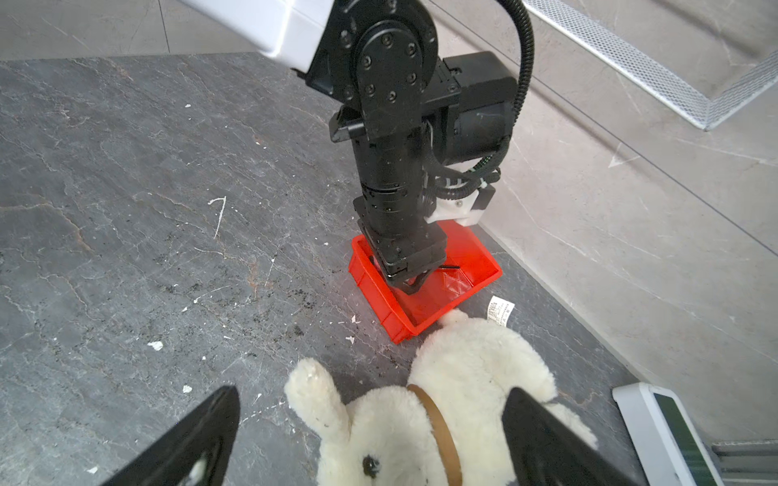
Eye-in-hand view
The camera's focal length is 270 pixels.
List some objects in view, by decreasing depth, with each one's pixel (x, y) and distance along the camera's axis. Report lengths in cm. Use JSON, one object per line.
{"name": "white digital device", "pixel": [670, 451], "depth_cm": 34.0}
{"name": "white plush toy", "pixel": [466, 370], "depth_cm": 25.5}

